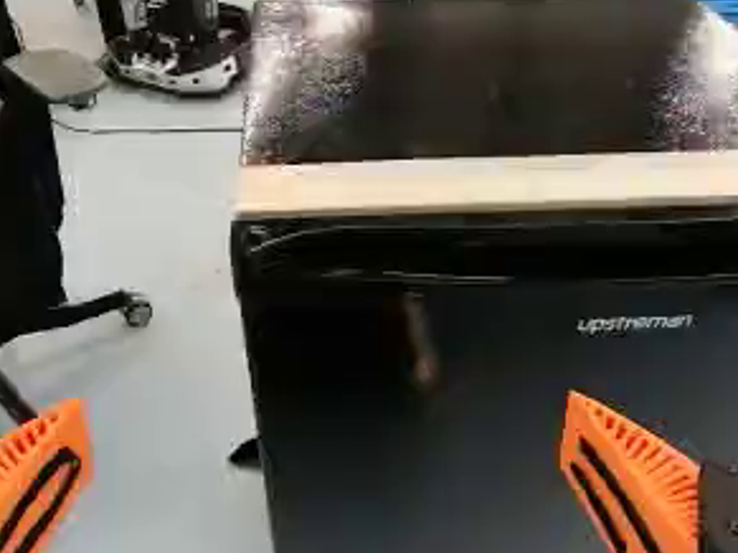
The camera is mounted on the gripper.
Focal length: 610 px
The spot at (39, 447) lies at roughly 14.7 centimeters from the camera.
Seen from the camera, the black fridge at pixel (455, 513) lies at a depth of 49.7 centimeters.
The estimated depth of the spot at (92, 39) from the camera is 275.7 centimeters.
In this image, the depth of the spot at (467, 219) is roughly 33.2 centimeters.
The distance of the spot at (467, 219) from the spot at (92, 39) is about 298.2 centimeters.
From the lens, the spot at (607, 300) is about 35.4 centimeters away.
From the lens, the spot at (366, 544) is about 51.7 centimeters away.
